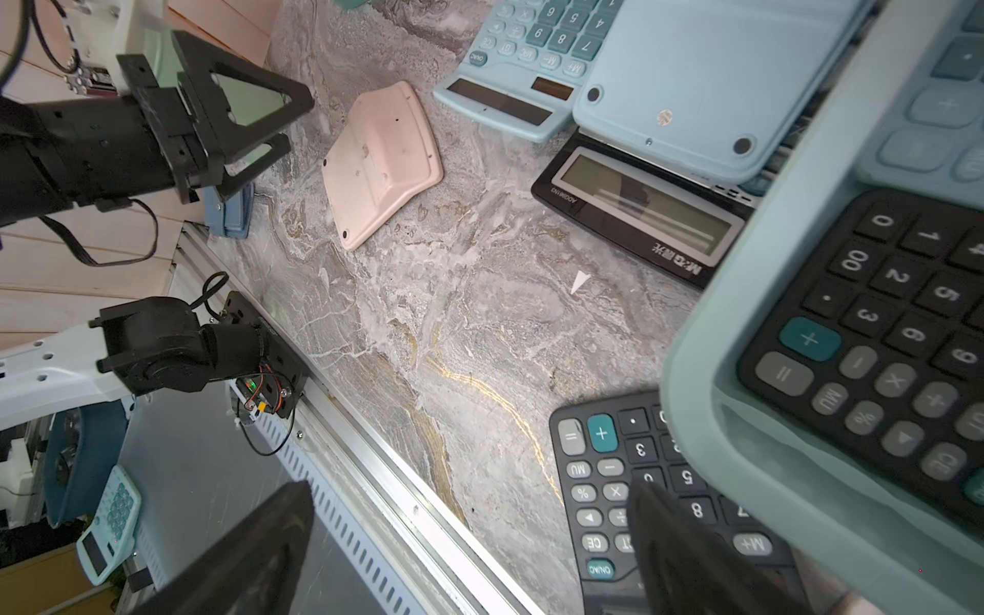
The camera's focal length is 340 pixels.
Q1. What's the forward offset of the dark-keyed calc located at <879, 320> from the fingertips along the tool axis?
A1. About 86 mm.

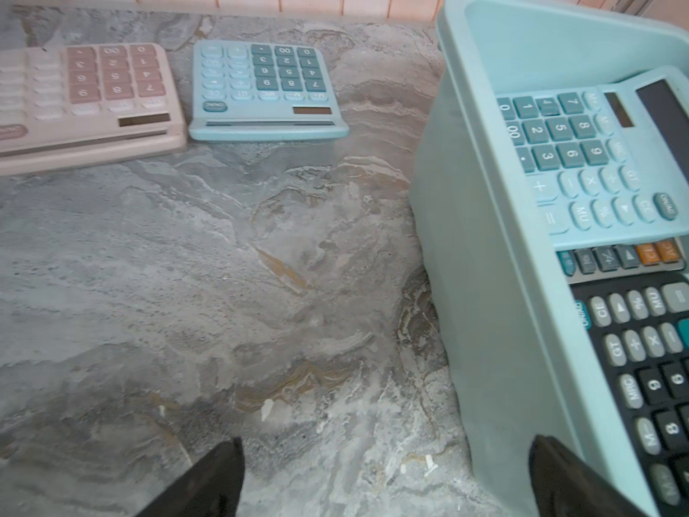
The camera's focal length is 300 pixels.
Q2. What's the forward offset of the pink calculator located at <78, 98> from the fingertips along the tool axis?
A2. About 193 mm.

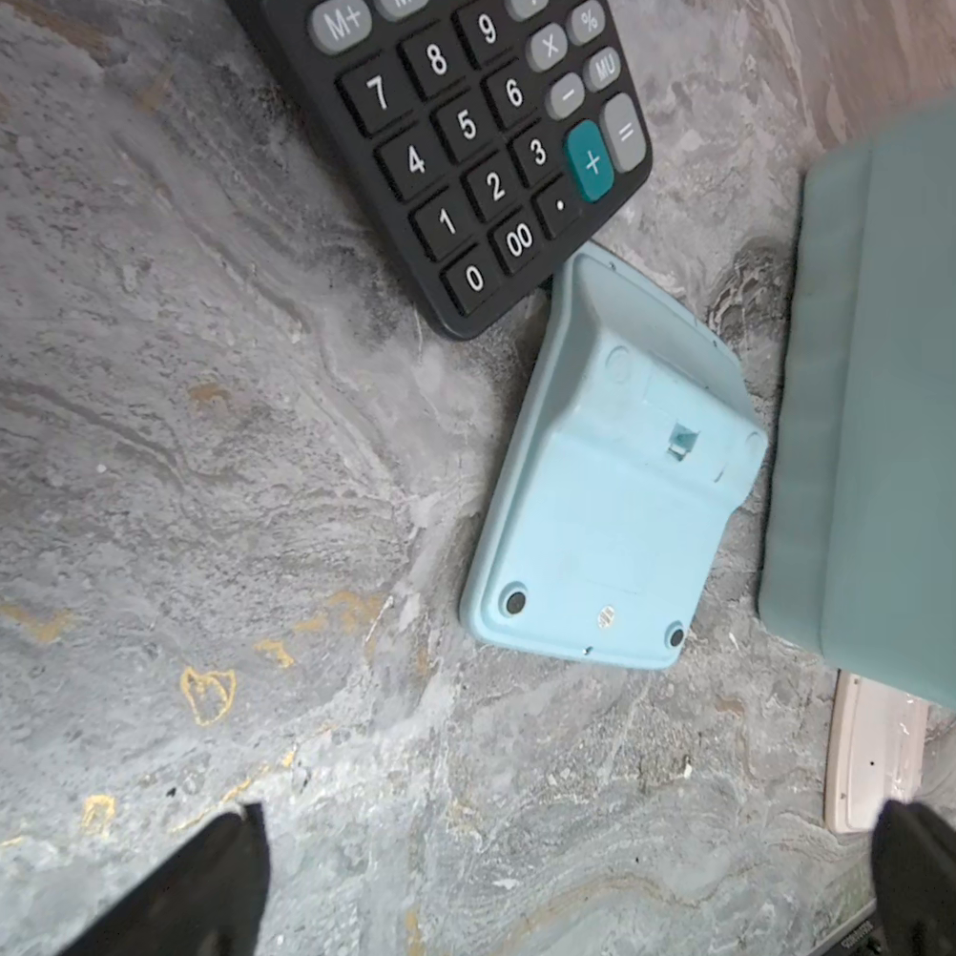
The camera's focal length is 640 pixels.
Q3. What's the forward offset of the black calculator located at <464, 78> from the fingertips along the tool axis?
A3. About 148 mm.

